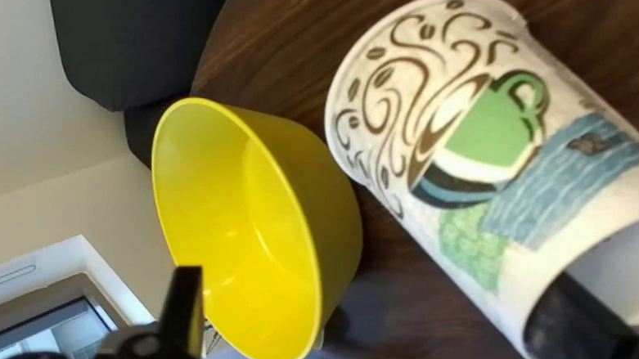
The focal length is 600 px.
[INFO] sensor-to-point at (496, 292) distance: 17.0 cm.
[INFO] depth at the point at (303, 56): 36.8 cm.
[INFO] coffee cup in frame: Yes.
